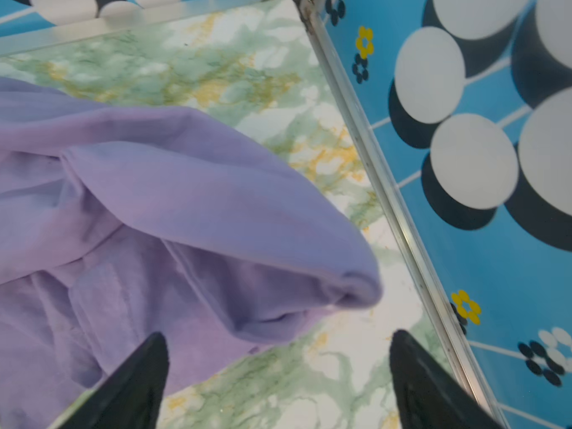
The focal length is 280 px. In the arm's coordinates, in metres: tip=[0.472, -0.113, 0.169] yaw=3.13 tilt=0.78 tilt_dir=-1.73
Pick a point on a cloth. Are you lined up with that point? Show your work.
Cloth: at (109, 225)
Going straight down, the gripper lands at: (247, 305)
Error right in the image ~ -0.100 m
Error up in the image ~ 0.054 m
Image right, in the arm's axes = (cos(yaw), sin(yaw)) = (cos(3.13), sin(3.13)) = (-1.000, 0.012)
Image up, in the arm's axes = (-sin(yaw), cos(yaw)) = (-0.012, -1.000)
Move = error right * image right + error up * image up = -0.100 * (-1.000, 0.012) + 0.054 * (-0.012, -1.000) = (0.099, -0.055) m
New position = tip + move = (0.472, -0.113) + (0.099, -0.055) = (0.571, -0.168) m
Distance to move = sqrt(0.099**2 + (-0.055)**2) = 0.113 m
Lined up (within 0.02 m)? 0.113 >= 0.02, so no
